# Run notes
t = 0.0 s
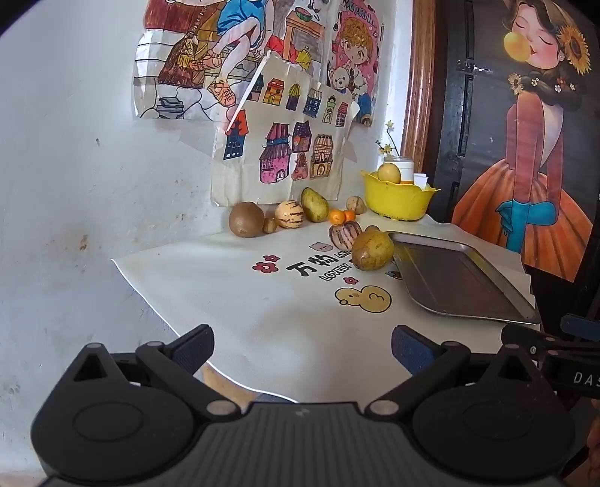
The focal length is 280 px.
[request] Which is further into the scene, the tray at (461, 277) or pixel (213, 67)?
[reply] The tray at (461, 277) is further away.
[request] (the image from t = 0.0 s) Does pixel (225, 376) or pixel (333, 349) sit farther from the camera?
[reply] Pixel (333, 349) is deeper.
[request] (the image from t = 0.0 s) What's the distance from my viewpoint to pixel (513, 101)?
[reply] About 25.2 inches.
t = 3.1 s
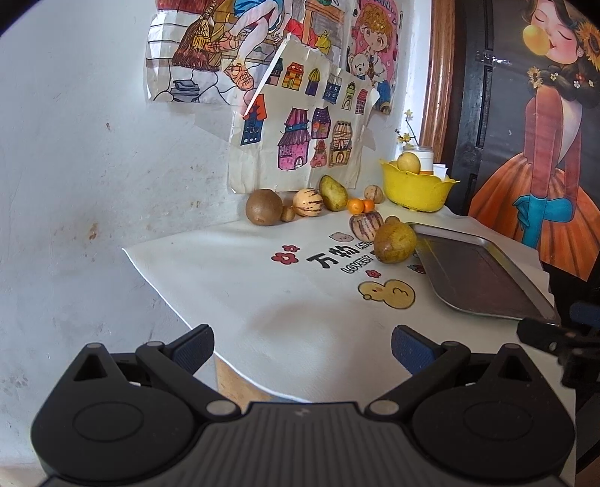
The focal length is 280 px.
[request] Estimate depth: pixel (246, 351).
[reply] It's 7.4 inches away.
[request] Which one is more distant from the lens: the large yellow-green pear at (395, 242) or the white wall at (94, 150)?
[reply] The large yellow-green pear, it's more distant.
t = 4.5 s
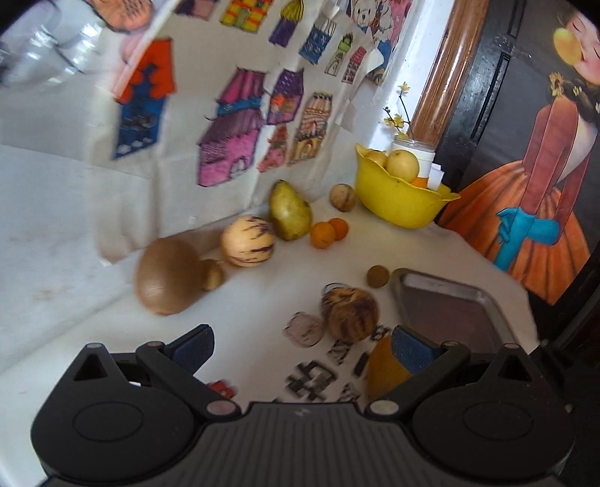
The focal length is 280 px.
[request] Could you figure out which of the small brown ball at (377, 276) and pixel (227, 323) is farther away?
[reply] The small brown ball at (377, 276), by depth.
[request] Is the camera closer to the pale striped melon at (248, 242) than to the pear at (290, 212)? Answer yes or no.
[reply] yes
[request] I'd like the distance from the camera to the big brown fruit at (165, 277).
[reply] About 7.3 inches.
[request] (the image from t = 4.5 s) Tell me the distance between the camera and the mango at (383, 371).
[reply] 7.2 inches or so.
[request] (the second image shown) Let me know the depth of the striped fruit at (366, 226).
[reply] 15.2 inches or so.
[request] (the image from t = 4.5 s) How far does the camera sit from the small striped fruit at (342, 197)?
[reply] I'd estimate 18.1 inches.
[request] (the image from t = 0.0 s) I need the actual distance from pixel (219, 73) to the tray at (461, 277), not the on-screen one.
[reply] 18.7 inches or so.
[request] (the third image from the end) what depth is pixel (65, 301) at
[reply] Somewhere near 9.9 inches.
